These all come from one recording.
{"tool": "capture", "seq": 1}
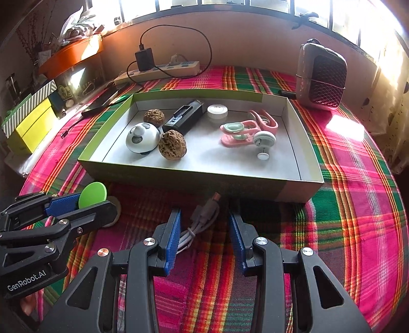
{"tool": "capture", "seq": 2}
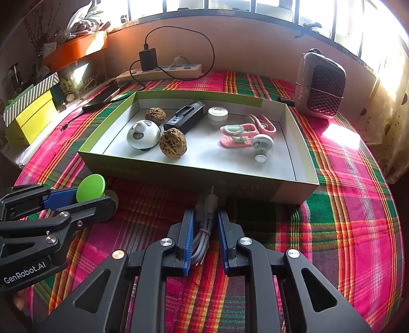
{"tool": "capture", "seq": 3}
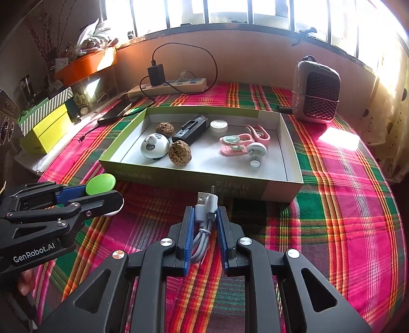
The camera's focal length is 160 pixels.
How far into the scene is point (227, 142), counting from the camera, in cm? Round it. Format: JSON {"result_cm": 20}
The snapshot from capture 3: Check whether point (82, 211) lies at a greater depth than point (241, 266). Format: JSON {"result": true}
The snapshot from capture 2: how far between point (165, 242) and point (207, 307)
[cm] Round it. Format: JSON {"result_cm": 6}
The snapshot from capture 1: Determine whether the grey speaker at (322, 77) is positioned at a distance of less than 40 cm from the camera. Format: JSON {"result": true}
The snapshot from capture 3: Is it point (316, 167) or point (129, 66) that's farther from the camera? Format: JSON {"result": "point (129, 66)"}
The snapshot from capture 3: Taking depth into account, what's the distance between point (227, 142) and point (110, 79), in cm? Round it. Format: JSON {"result_cm": 59}
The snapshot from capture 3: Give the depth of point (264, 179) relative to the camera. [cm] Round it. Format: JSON {"result_cm": 14}
